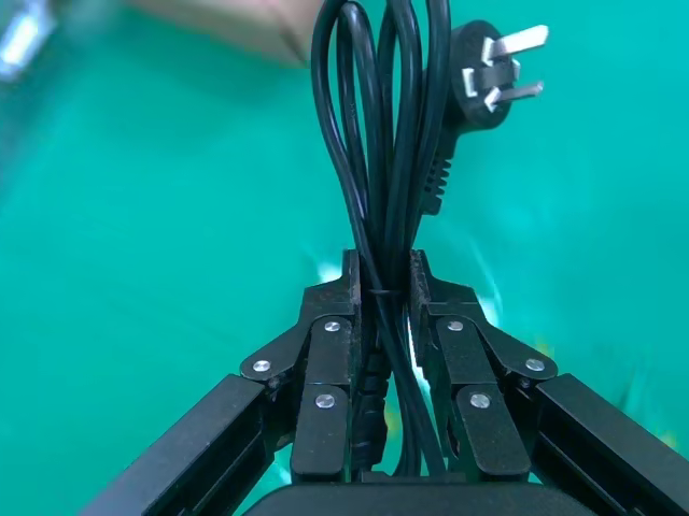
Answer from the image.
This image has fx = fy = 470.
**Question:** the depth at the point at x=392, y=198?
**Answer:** The camera is 14.7 cm from the point at x=392, y=198.

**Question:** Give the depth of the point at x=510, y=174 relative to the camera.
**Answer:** The point at x=510, y=174 sits about 28.4 cm away.

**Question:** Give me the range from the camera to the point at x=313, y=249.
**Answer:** The point at x=313, y=249 sits about 30.8 cm away.

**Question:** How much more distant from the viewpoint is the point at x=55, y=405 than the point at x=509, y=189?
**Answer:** The point at x=55, y=405 is 4.3 cm farther back.

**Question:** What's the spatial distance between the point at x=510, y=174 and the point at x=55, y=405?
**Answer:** Roughly 34.1 cm in a straight line.

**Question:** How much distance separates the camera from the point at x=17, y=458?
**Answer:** Close to 32.3 cm.

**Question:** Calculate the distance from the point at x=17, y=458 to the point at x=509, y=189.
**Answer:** It comes to 37.3 cm.

